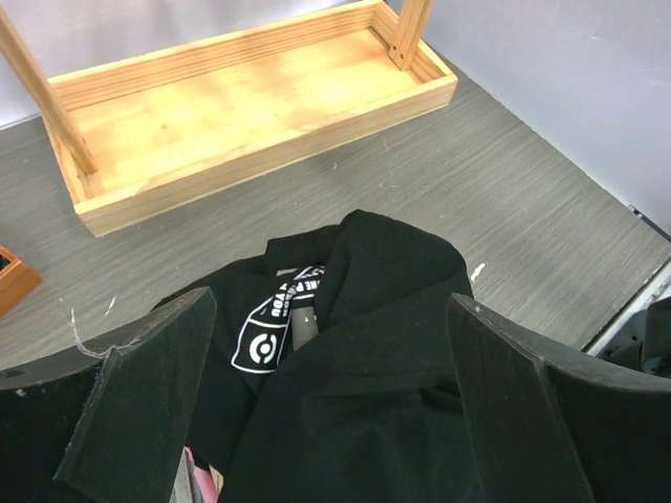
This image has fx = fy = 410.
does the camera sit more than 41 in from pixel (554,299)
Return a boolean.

False

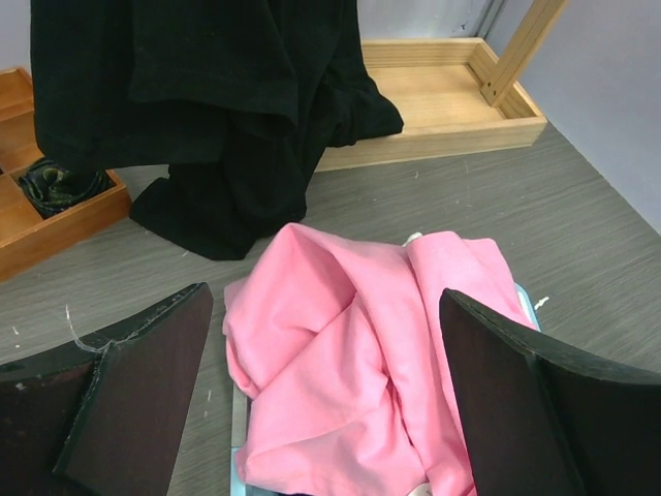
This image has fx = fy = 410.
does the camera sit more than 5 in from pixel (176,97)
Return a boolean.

True

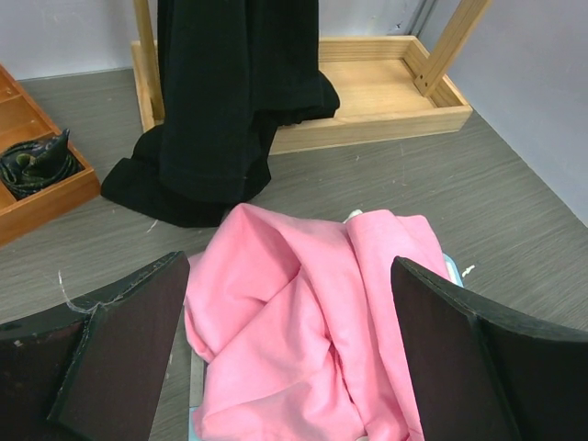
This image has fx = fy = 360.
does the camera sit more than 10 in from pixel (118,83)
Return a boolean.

True

